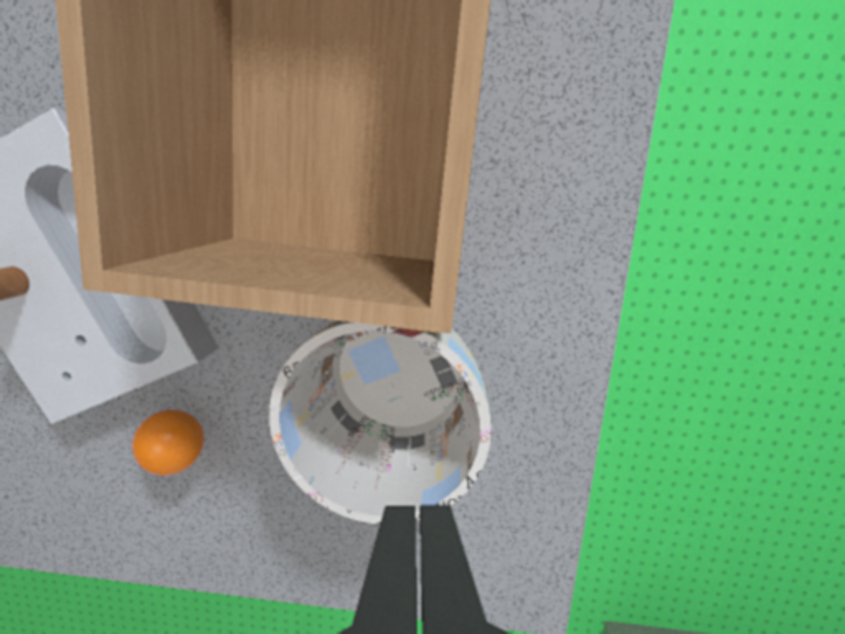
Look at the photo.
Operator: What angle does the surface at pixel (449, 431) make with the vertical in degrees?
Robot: 13
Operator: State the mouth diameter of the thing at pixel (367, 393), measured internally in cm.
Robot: 6.9
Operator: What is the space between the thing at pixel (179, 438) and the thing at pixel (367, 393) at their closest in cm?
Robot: 6.4
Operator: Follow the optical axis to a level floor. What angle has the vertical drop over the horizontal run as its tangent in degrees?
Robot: 74
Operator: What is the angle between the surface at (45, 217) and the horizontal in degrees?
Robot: 90
